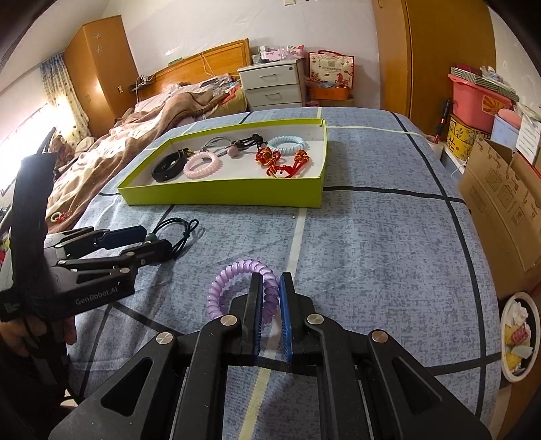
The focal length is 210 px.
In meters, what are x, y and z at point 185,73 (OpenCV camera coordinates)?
(-0.804, -1.477, 1.484)

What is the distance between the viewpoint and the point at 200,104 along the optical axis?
1.11 metres

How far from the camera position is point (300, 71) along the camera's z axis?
3.662 ft

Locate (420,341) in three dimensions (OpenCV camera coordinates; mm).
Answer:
(95, 72, 90)

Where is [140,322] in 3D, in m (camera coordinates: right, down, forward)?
(-0.105, 0.078, 0.133)

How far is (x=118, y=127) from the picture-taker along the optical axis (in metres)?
1.31

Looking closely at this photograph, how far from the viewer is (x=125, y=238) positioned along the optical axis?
184mm

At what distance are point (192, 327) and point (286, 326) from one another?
86 mm

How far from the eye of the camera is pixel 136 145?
2.269 feet

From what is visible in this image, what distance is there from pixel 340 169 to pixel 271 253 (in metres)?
0.13

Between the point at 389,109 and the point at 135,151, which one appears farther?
the point at 389,109

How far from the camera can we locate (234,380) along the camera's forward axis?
0.326 ft

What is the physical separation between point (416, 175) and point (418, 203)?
0.05 m

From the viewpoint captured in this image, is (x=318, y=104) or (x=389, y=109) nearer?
(x=389, y=109)

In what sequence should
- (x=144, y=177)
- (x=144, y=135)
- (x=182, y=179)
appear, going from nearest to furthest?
(x=182, y=179)
(x=144, y=177)
(x=144, y=135)

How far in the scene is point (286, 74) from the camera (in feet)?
3.46

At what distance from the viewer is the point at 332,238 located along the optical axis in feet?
0.53

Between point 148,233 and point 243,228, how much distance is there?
117 mm

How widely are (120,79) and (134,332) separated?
2642mm

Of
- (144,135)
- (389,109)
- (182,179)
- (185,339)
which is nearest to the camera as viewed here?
(185,339)

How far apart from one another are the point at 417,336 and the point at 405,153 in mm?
231

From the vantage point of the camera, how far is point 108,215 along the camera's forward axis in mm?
257
